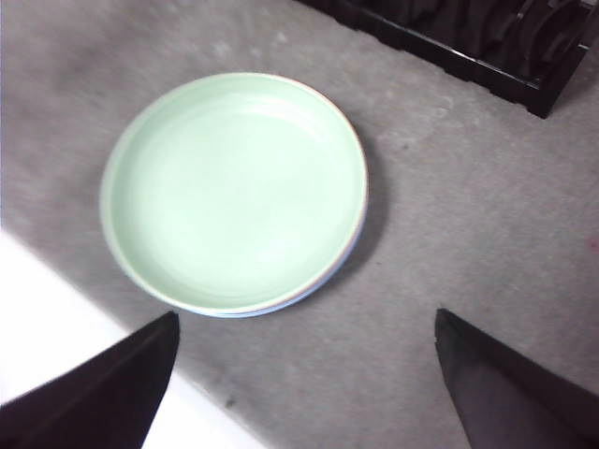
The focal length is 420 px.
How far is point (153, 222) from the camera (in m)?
0.347
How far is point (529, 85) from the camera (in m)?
0.346
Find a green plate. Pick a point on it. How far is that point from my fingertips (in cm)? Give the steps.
Where the fingertips would meet: at (310, 324), depth ≈ 12.3 cm
Green plate: at (234, 195), depth ≈ 35.4 cm
Ahead = object depth - fingertip depth = 35.4 - 12.3 = 23.1 cm
Right of the fingertips ≈ -6.2 cm
Down from the fingertips ≈ -5.3 cm
Distance = √(ahead² + right² + down²) = √(23.1² + (-6.2)² + (-5.3)²) = 24.5 cm
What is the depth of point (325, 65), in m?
0.404
